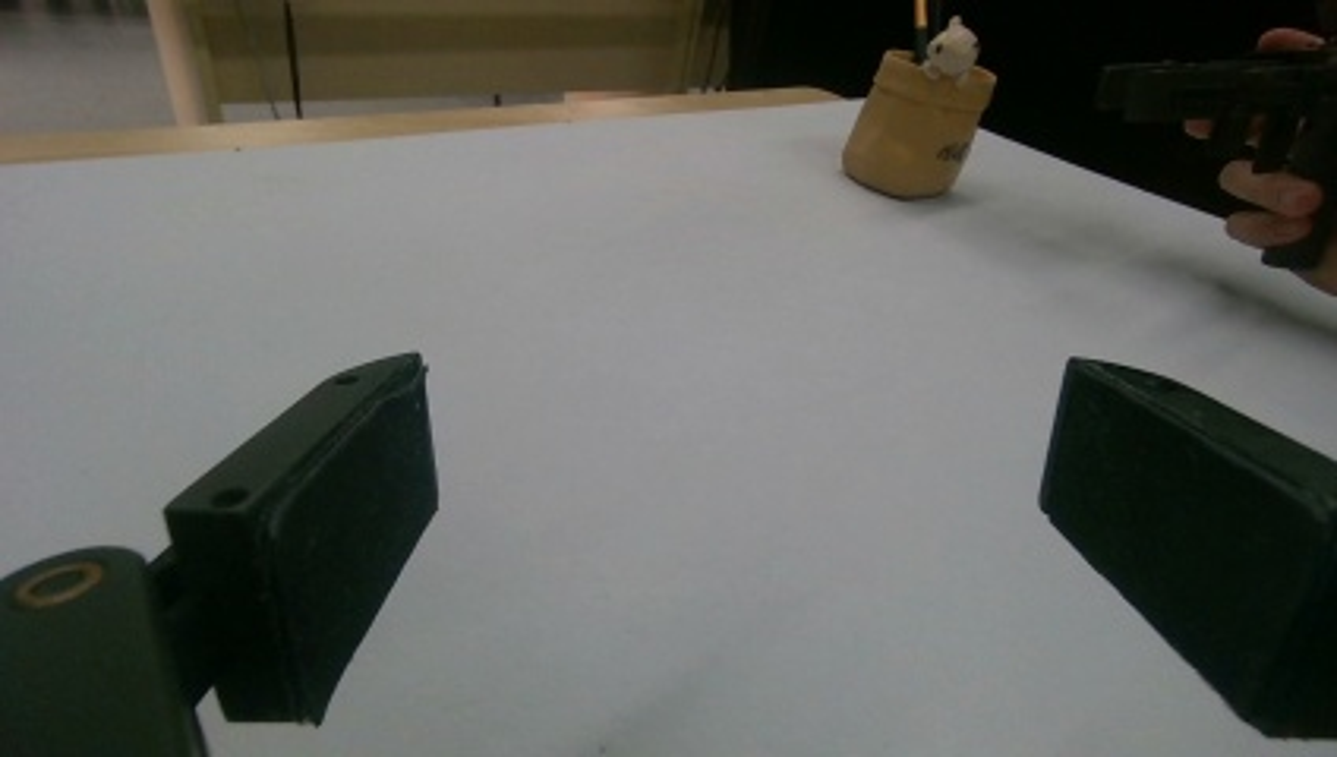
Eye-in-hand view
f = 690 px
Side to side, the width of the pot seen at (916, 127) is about 0.075 metres.
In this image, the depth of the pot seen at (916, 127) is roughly 0.423 metres.
